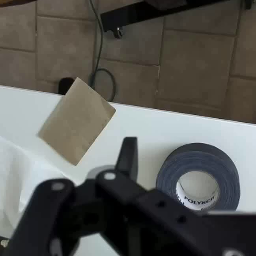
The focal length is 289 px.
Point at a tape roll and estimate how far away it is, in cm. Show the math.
Position in the image: (227, 181)
Opposite edges: (156, 176), (238, 176)
Apparent span = 238 − 156 = 82 px
Real span ≈ 14.8 cm
Distance from the camera = focal length × real span ÷ apparent span = 289 × 14.8 ÷ 82 = 52.2 cm
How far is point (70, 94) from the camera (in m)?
0.585
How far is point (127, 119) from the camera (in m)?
0.569
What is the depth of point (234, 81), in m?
1.307
